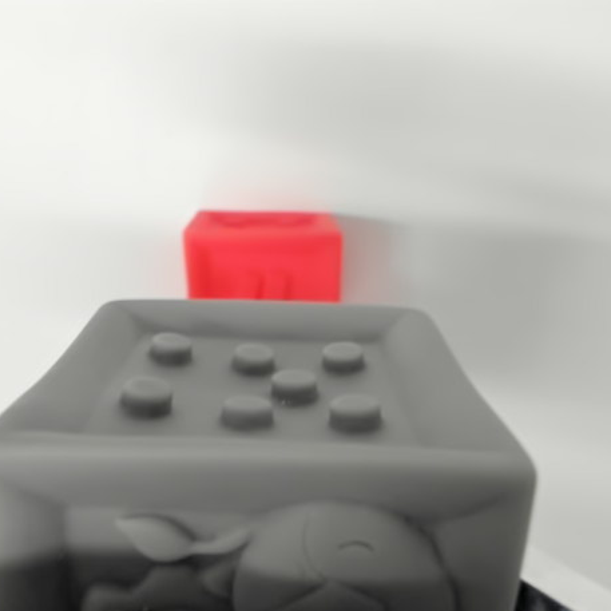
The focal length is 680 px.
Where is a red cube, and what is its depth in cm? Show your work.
Pixel: (243, 254)
Edges: (184, 253), (340, 257)
Span in pixels = √((340 − 184)² + (257 − 253)²) = 156 px
Real span ≈ 5.5 cm
Distance from the camera = focal length × real span ÷ span in pixels = 680 × 5.5 ÷ 156 = 24.0 cm
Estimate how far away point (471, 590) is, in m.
0.07
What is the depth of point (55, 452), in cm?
7.0
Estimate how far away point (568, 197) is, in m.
0.28
